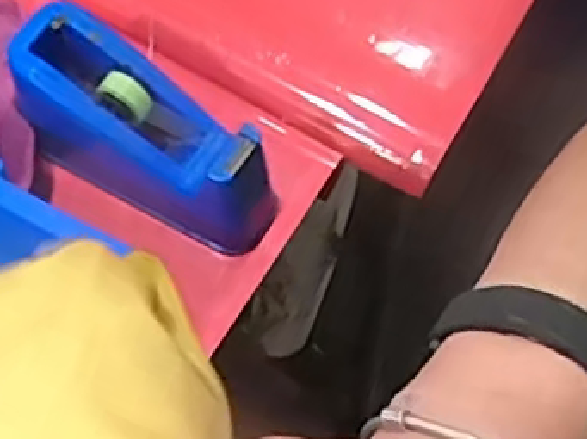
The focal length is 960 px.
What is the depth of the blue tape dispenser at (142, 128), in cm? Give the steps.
Edge pixels: (9, 44), (270, 226)
True size ≈ 22.9 cm
Size in pixels = √((270 − 9)² + (226 − 44)²) = 318 px
Distance = focal length × true size / size in pixels = 960 × 22.9 / 318 = 69.1 cm
